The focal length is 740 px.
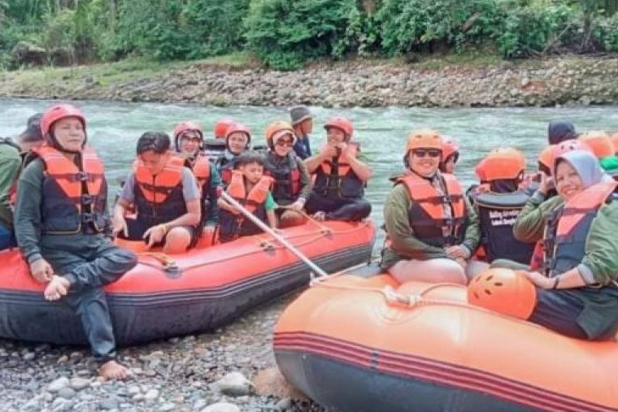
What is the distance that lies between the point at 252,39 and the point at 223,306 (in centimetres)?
2191

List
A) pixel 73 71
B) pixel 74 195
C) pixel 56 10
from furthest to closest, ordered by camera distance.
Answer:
pixel 56 10 → pixel 73 71 → pixel 74 195

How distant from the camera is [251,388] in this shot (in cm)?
369

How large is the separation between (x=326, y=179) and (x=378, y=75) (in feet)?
52.4

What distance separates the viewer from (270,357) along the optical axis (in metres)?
4.24

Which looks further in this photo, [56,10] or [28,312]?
[56,10]

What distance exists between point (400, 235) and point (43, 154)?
198 centimetres

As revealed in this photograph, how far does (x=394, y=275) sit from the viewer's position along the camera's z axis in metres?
4.18

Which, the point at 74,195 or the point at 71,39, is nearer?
the point at 74,195

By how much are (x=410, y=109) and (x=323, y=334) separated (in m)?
16.7

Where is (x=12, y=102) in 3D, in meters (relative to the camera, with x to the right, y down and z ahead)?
(-9.14, -3.19, 23.23)

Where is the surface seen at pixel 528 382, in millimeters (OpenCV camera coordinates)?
(816, 657, 2737)

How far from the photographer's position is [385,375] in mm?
2846

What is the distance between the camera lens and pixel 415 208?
4176 millimetres

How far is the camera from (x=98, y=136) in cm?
1519

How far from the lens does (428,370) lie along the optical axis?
278 centimetres

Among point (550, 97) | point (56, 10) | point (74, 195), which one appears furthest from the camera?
point (56, 10)

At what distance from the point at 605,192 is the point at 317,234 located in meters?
3.04

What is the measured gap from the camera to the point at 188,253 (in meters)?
4.92

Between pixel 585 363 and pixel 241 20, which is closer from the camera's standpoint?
pixel 585 363

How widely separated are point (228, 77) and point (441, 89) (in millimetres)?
7463

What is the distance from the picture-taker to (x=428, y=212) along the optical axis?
417cm

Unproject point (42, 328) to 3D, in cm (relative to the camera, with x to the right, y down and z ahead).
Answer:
(-150, 69, 421)
